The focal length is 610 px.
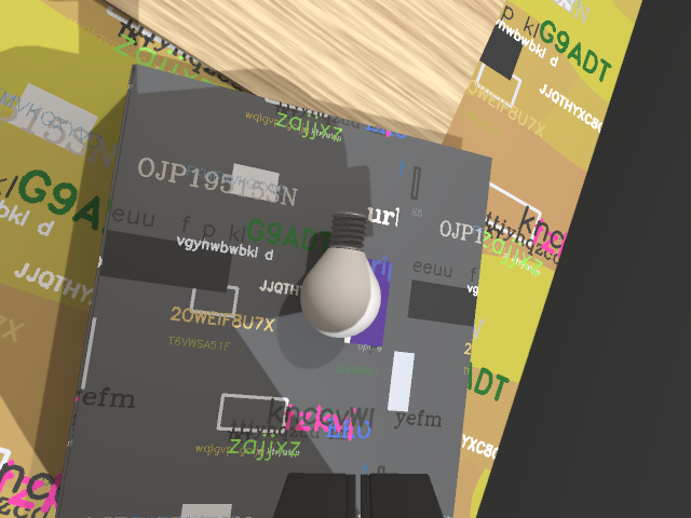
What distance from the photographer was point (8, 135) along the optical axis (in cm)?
20.4

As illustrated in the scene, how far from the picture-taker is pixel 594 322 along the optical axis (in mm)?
438

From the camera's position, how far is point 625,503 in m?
0.358

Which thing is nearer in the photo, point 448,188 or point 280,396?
point 280,396

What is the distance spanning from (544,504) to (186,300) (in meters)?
0.322

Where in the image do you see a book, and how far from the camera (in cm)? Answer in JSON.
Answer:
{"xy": [231, 325], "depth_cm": 19.8}

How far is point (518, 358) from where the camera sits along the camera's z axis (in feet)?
0.922

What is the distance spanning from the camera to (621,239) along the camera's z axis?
449 mm

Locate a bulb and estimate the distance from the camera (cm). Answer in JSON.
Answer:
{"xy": [342, 282], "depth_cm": 18.7}

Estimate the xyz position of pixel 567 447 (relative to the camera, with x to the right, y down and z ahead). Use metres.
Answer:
(0.150, 0.127, 0.413)

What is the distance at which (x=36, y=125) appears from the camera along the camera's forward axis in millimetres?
208

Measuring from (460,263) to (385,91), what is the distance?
8.1 cm

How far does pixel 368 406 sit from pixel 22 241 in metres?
0.131

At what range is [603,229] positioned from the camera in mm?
471

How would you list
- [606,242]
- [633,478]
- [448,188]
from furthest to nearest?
[606,242] → [633,478] → [448,188]

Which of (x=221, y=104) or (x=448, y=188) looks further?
(x=448, y=188)

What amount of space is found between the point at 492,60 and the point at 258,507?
8.45 inches

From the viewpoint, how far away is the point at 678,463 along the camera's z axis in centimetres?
34.0

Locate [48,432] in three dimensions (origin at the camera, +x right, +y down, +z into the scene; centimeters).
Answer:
(-10.0, 5.8, 20.6)
